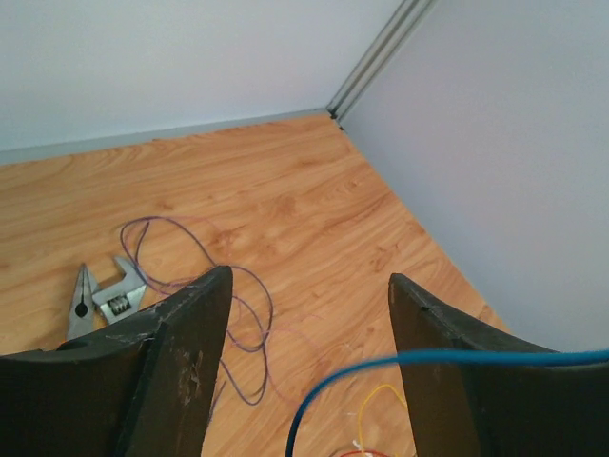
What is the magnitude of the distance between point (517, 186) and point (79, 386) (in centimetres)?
68.3

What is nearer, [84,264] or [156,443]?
[156,443]

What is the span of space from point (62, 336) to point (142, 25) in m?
0.280

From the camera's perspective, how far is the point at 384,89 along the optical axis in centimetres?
69.8

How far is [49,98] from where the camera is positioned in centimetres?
34.0

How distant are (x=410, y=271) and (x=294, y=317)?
23.6 cm

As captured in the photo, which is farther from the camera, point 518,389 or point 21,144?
point 21,144

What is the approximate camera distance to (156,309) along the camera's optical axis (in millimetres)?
100

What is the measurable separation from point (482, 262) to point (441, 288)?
0.520 feet

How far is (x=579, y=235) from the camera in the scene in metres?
0.583

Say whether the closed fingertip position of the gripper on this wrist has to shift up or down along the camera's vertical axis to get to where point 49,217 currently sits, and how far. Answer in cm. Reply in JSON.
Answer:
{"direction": "up", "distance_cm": 3.1}

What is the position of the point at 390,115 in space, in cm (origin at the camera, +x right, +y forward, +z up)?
(15.3, 70.9, 22.2)

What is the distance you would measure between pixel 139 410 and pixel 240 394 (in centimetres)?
28.4

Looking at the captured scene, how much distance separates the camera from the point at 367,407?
39.3 centimetres

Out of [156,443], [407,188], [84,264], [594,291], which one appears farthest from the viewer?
[407,188]

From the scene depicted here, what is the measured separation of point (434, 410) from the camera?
0.302ft

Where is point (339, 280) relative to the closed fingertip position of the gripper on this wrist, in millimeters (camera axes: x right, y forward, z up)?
(38, 327, -43)

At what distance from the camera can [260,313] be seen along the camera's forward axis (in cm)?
38.9

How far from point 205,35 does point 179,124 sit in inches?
5.09

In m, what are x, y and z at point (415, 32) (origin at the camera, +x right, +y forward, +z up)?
(0.180, 0.633, 0.342)

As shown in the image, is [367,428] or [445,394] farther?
[367,428]

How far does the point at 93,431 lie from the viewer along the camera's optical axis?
0.061m

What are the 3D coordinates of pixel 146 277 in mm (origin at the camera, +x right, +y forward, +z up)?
(-150, 339, -42)

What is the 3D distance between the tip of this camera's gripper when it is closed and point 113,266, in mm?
258

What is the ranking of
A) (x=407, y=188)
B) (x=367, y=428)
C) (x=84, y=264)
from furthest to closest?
(x=407, y=188), (x=367, y=428), (x=84, y=264)

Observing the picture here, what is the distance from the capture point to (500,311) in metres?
0.698

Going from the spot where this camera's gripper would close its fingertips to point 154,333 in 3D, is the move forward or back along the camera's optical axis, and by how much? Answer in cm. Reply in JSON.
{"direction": "back", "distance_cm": 6.6}
